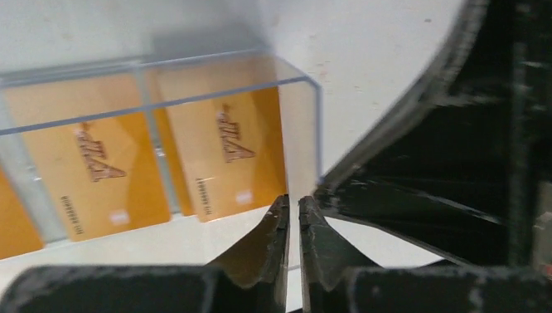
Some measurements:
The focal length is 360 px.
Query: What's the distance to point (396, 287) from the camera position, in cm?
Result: 3.2 cm.
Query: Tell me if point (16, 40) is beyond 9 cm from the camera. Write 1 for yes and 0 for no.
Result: 1
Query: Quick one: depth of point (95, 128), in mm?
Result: 175 mm.
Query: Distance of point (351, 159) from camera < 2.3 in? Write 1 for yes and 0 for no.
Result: 0
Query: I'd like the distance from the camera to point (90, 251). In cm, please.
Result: 20.7 cm.
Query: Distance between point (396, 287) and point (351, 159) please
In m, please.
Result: 0.101 m.
